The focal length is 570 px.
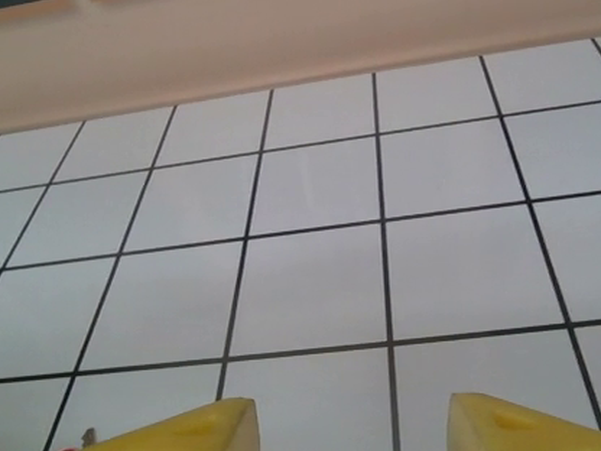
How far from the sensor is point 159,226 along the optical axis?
451 mm

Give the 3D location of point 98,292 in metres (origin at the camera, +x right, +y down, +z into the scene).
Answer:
(-0.142, 0.047, 0.416)

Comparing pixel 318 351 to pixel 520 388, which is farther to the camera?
pixel 318 351

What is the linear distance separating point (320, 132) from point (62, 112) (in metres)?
0.316

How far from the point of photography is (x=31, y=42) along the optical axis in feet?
1.917

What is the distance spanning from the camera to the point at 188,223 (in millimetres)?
446

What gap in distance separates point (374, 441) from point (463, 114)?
0.916 feet

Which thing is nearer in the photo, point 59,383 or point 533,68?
point 59,383

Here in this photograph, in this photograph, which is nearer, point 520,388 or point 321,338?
point 520,388

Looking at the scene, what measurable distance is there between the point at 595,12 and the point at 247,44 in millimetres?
337

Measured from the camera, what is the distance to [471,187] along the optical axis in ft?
1.312

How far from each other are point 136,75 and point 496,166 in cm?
38.5

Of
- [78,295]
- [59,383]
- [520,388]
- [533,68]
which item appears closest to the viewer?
[520,388]

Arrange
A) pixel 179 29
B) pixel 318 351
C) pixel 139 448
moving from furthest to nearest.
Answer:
pixel 179 29, pixel 318 351, pixel 139 448

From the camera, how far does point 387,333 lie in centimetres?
33.3

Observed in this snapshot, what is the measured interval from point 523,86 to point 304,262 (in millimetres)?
246

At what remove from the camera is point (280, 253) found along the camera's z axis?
39.9cm

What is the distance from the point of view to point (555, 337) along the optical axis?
0.304 metres

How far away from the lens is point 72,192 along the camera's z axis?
1.677ft

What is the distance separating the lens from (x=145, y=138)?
54.7cm

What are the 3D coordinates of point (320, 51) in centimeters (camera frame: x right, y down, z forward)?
(2.0, -17.4, 56.7)

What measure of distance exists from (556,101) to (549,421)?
0.424 metres

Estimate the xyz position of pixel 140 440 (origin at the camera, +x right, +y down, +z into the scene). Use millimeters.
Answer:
(-21, 28, 76)
